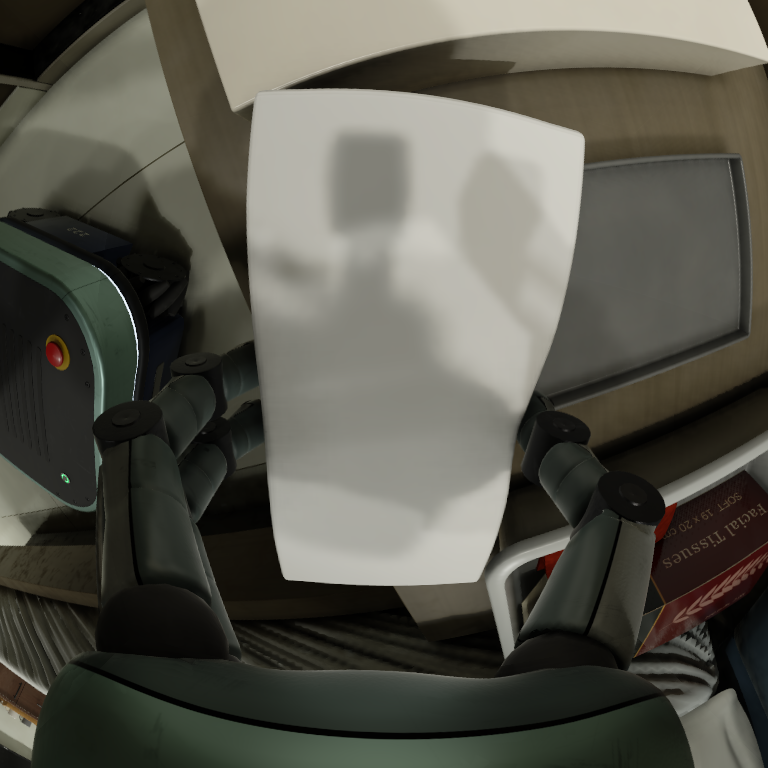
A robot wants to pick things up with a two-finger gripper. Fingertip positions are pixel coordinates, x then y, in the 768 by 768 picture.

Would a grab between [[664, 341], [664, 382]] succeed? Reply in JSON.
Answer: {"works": true}

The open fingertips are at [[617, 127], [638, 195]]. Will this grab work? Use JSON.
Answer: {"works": true}

